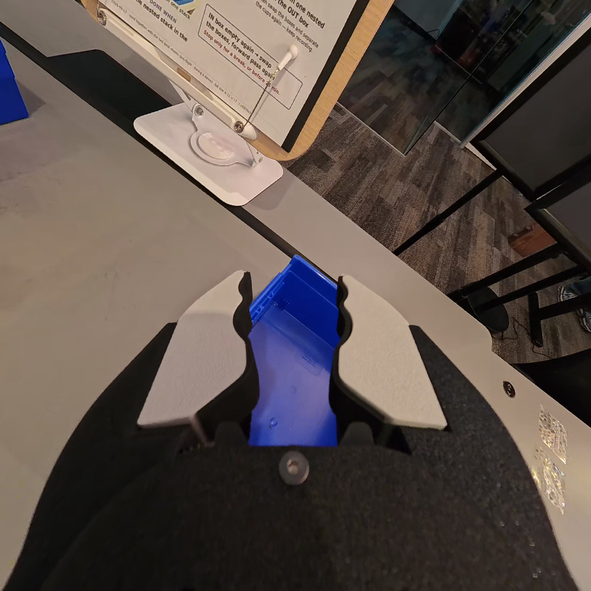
[INFO] the empty blue bin at 294,367 z distance from camera: 33.8 centimeters
[INFO] the point at 149,439 z distance from camera: 5.6 centimeters
[INFO] the point at 9,375 z distance from camera: 23.4 centimeters
[INFO] the point at 399,34 z distance from camera: 426.5 centimeters
[INFO] the point at 407,365 z distance from camera: 7.6 centimeters
[INFO] the point at 46,526 z distance from camera: 4.4 centimeters
[INFO] sensor-to-point at 312,376 distance: 34.3 centimeters
[INFO] distance camera to the point at 166,31: 27.6 centimeters
